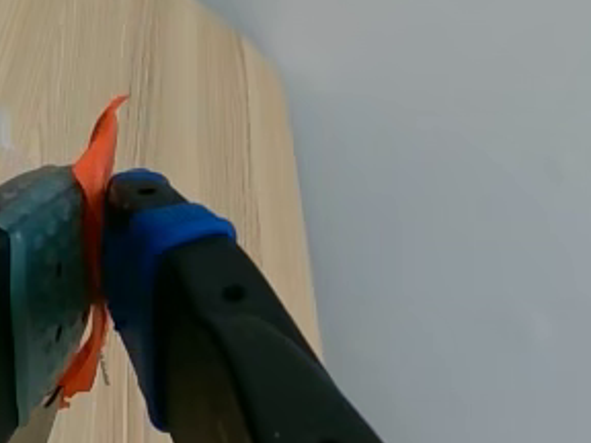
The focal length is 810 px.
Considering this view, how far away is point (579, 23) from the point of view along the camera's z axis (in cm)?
89.1

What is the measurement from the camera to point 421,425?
1.13m

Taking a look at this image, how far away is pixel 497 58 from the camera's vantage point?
3.049 feet

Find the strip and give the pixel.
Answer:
(95, 173)

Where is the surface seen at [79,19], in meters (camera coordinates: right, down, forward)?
(-0.199, -0.187, 0.716)

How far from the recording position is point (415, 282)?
1.06m

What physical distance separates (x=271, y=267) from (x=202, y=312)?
662mm

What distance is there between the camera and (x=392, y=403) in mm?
1131

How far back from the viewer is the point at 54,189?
0.371 feet

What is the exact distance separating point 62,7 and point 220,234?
2.184 feet

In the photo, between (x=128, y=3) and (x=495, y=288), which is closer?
(x=128, y=3)

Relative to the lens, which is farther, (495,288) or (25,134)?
(495,288)

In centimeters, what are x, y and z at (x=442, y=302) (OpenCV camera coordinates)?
(18.1, 10.1, 106.0)

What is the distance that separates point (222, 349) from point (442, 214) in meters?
0.95

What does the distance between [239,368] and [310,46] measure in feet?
3.07

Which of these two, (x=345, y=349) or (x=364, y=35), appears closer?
(x=364, y=35)

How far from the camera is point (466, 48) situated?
3.067 ft

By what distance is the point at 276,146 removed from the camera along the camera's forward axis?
88.5cm
